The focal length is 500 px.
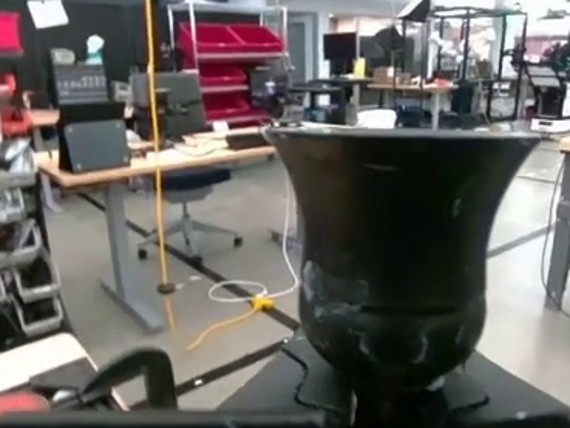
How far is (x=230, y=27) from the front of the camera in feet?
17.368

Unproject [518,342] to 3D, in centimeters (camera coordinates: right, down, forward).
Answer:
(101.2, 55.6, 211.2)

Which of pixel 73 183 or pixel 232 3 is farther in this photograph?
pixel 232 3

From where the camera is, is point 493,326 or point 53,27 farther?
point 53,27

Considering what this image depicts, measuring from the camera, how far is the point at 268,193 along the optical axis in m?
4.482

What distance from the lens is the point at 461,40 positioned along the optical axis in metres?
5.663

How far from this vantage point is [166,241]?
3446 mm

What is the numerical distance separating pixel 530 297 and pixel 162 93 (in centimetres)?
232.4

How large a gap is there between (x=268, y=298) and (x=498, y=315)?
1.131 meters

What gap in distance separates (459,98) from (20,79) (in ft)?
16.683

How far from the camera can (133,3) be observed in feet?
17.070

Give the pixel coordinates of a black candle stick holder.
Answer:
[400,275]

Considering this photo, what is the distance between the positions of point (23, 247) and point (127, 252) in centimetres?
63.7

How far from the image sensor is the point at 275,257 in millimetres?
3146

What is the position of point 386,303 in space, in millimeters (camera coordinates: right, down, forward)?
(14, 12, 69)

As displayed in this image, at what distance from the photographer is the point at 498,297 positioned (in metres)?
2.513

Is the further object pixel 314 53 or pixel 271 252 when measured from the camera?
pixel 314 53

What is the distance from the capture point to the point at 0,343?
2.057 m
